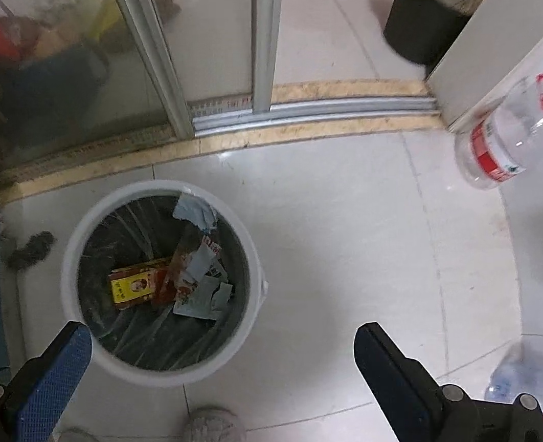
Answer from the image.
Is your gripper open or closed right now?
Your gripper is open.
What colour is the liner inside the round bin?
The liner inside the bin is black.
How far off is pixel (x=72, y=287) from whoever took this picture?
Its depth is about 32.8 centimeters.
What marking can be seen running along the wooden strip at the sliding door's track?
Dark speckles or stains
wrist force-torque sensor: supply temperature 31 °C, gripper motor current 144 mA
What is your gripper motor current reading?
144 mA
